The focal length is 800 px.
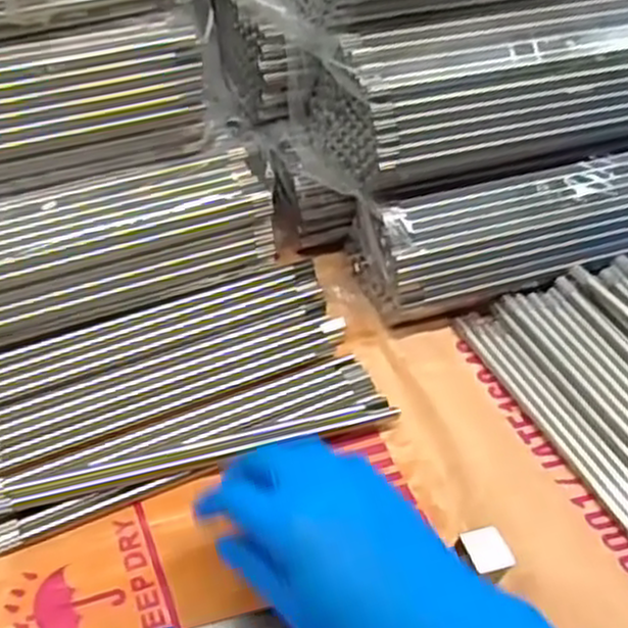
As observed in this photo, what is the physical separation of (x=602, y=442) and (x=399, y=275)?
0.502ft

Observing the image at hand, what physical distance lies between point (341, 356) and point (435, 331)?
7.0 centimetres

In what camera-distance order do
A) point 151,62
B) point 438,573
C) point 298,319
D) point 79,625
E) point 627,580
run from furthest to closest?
point 298,319 → point 151,62 → point 627,580 → point 79,625 → point 438,573

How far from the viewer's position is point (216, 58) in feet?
1.794

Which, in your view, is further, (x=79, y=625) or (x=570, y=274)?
(x=570, y=274)

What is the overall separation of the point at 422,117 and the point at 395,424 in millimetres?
181

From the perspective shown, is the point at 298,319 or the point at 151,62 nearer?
the point at 151,62

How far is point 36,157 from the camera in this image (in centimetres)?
46.5

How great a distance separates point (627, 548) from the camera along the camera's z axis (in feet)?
1.474

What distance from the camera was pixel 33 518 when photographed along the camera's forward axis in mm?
400

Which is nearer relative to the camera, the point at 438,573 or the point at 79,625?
the point at 438,573

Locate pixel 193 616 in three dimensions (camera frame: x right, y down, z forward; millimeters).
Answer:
(-60, 149, 385)

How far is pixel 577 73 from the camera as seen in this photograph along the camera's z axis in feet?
1.707

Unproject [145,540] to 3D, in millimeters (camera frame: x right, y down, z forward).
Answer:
(-89, 119, 408)

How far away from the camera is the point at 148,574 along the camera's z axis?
39.5 centimetres

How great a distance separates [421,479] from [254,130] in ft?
0.822

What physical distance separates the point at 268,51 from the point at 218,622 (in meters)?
0.339

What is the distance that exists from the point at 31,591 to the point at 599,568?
0.956ft

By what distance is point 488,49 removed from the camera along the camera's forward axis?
19.47 inches

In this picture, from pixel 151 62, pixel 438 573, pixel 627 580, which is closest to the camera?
pixel 438 573

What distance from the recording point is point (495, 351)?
530 millimetres

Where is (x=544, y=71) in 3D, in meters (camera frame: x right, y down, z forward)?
(0.137, -0.146, 0.508)

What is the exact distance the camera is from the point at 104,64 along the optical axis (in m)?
0.466
